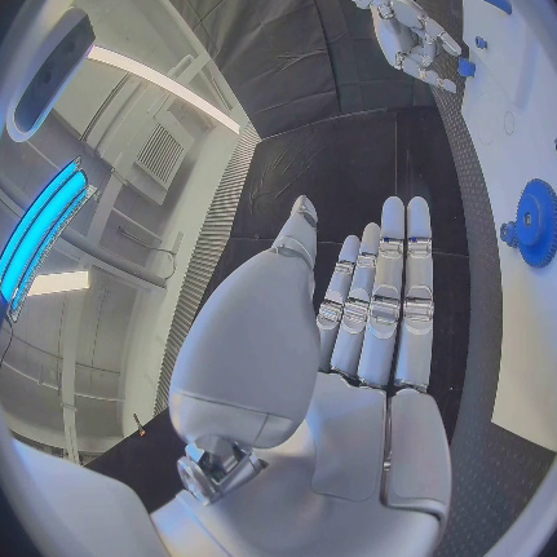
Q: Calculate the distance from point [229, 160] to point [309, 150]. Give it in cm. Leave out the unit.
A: 93.6
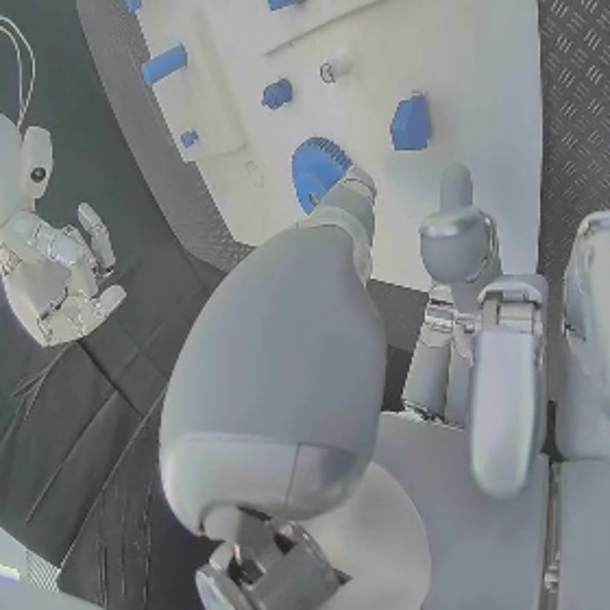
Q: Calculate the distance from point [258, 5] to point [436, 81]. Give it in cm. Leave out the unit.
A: 11.9
